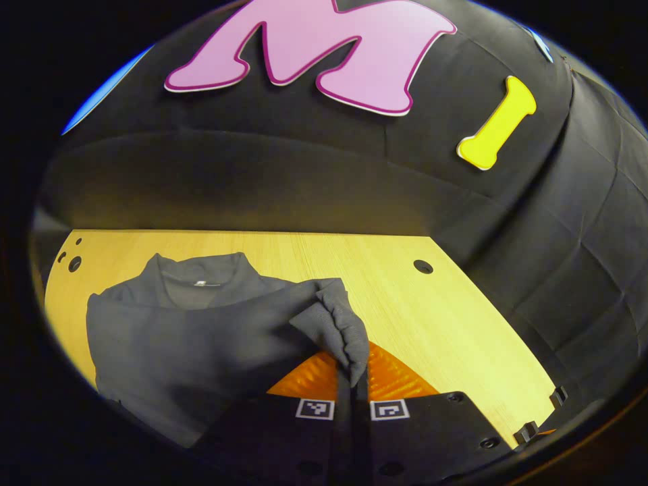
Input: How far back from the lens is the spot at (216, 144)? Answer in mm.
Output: 254 mm
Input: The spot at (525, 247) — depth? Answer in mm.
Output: 468 mm
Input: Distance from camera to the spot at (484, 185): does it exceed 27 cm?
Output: Yes
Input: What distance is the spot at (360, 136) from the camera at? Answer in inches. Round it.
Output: 11 in
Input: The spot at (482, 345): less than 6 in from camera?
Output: No
